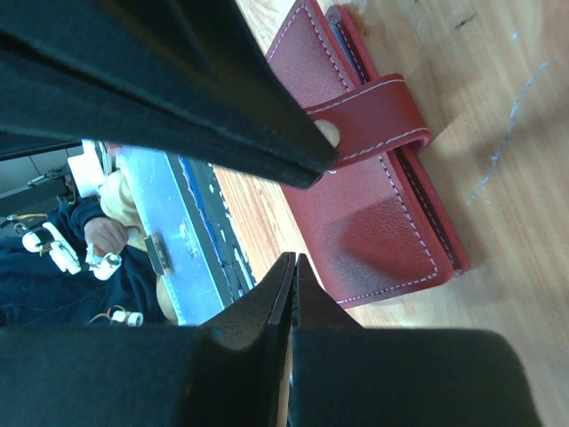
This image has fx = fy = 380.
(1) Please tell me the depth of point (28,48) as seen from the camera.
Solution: 7 centimeters or so.
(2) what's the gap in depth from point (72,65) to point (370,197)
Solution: About 6 centimeters further away.
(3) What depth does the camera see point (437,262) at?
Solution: Its depth is about 11 centimeters.
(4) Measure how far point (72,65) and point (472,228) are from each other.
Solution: My estimate is 11 centimeters.
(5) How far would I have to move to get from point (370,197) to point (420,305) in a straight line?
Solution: Around 5 centimeters, point to point.
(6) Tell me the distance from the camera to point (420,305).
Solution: 15 centimeters from the camera.
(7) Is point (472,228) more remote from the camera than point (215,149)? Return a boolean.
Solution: True
